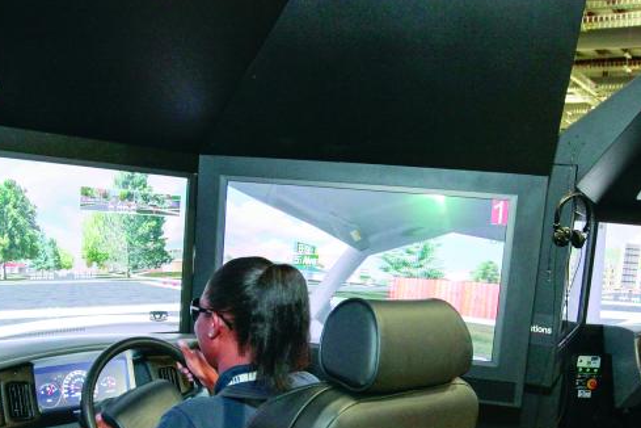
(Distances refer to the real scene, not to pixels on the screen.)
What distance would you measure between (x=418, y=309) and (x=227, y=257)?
1.76 meters

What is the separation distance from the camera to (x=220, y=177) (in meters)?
2.85

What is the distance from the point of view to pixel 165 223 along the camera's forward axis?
2734 millimetres

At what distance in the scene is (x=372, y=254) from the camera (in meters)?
3.02

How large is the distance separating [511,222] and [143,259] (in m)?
1.48

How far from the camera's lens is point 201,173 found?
2876 mm

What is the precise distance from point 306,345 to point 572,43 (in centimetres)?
163

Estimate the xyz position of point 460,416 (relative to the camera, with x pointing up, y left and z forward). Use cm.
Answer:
(-37, -25, 118)

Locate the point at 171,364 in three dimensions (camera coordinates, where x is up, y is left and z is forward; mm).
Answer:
(-486, 477, 2105)

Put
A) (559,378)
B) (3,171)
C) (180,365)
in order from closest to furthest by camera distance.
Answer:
1. (180,365)
2. (3,171)
3. (559,378)

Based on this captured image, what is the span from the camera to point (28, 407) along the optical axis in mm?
1861

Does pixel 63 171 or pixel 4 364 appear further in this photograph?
pixel 63 171

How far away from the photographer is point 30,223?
228 cm

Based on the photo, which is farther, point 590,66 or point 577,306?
point 590,66

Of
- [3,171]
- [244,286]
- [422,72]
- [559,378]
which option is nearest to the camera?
[244,286]

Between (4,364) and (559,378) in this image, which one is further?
(559,378)

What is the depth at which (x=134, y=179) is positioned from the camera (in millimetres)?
2608

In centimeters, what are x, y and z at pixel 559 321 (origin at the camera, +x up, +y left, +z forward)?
(-48, -105, 295)

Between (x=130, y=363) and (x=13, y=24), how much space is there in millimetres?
1029

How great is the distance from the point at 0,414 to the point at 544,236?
2.17 meters

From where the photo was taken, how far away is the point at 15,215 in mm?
2239

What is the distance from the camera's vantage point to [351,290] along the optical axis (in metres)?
3.07

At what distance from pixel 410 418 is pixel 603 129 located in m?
2.44
